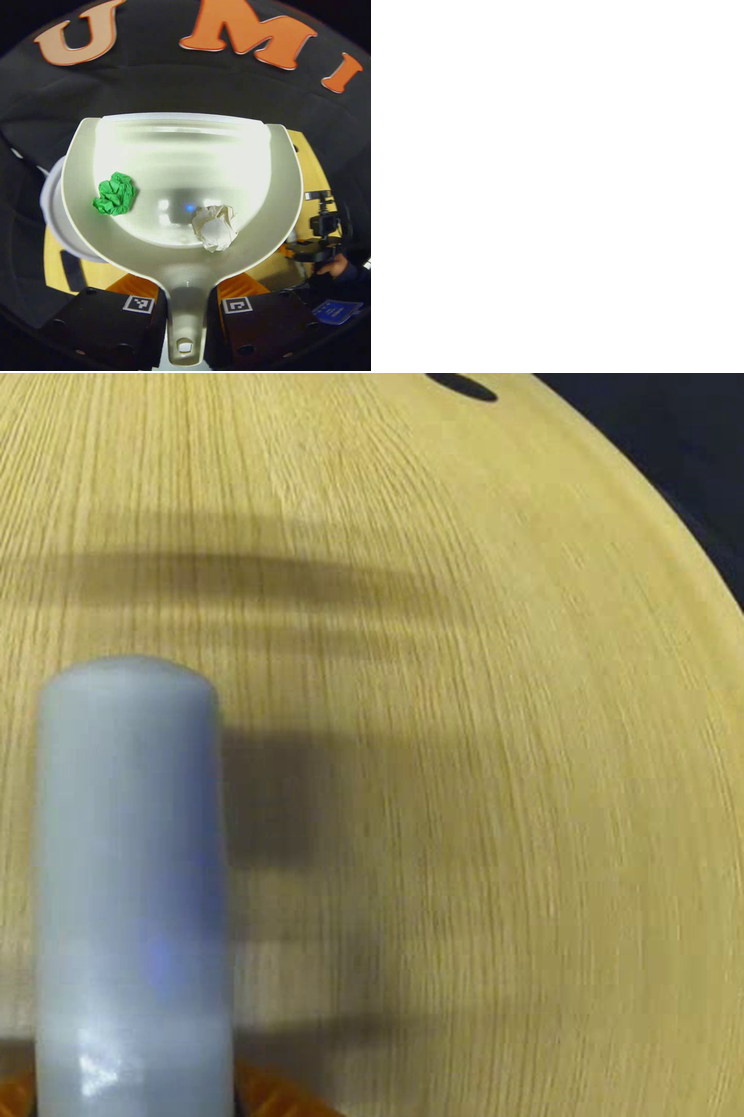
depth at point 458,836: 18.7 centimeters
the wooden table at 505,807 to the broom at 133,896 dist: 13.8 centimeters
line length point 81,921 to point 347,471: 25.2 centimeters
range delta point 291,511 minus the broom at 133,896: 13.3 centimeters
distance camera to the wooden table at 505,807: 20.0 centimeters
point 102,1062 distance from lens: 8.3 centimeters
dist point 334,1048 to point 458,836: 8.2 centimeters
